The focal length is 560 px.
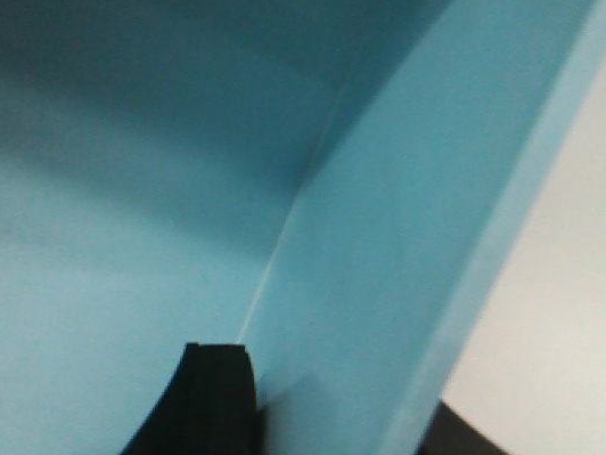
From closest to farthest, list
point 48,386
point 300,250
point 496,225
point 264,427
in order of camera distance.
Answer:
1. point 496,225
2. point 264,427
3. point 300,250
4. point 48,386

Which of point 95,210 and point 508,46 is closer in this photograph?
point 508,46

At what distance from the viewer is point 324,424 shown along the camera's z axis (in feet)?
0.25

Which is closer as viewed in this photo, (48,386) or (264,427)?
(264,427)

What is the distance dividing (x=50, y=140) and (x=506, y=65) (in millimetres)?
127

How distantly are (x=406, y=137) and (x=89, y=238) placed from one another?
3.92 inches

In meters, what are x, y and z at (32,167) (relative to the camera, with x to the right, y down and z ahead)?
(-0.075, -0.017, 0.154)

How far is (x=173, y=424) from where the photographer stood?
0.270 feet

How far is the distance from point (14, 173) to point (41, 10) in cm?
4.5

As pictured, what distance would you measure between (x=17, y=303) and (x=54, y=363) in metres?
0.02

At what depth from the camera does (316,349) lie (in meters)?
0.09

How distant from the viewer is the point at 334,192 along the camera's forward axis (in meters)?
0.13

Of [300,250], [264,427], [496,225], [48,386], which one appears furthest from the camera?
[48,386]

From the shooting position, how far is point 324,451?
72mm

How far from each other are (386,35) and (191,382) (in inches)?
3.51

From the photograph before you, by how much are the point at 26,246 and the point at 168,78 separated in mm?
62

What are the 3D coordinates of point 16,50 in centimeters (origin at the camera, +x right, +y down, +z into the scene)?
(-7.7, -4.8, 15.1)

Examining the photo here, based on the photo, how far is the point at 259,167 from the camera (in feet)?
0.53

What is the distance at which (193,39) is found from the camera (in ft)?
0.52

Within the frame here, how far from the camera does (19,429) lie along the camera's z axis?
158mm

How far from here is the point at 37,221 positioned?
15.5 centimetres

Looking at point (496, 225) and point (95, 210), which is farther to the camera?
point (95, 210)

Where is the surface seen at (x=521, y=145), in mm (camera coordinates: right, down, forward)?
(23, -9, 60)
